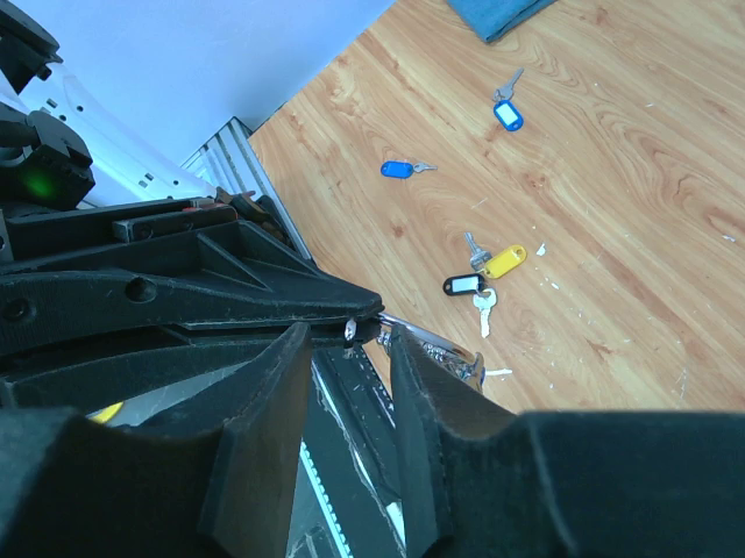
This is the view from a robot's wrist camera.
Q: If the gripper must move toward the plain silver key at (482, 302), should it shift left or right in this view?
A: Right
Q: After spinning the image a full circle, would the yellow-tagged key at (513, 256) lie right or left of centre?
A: Right
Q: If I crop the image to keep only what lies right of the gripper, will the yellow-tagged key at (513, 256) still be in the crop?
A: Yes
